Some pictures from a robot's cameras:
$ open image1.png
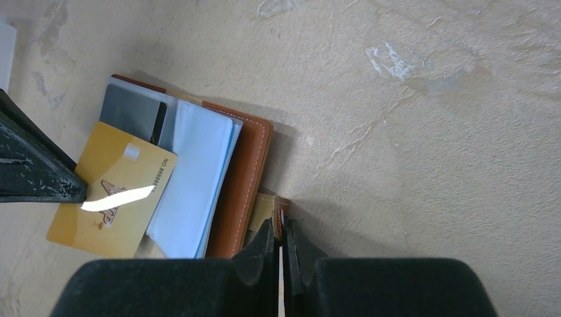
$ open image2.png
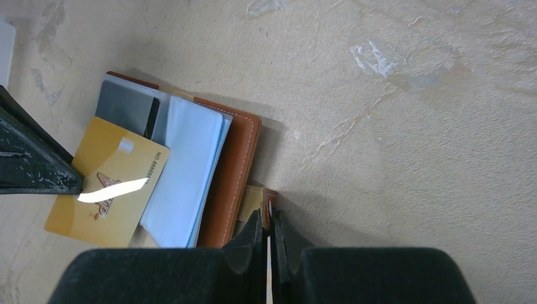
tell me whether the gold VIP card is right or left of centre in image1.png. Left
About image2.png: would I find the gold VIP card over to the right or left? Left
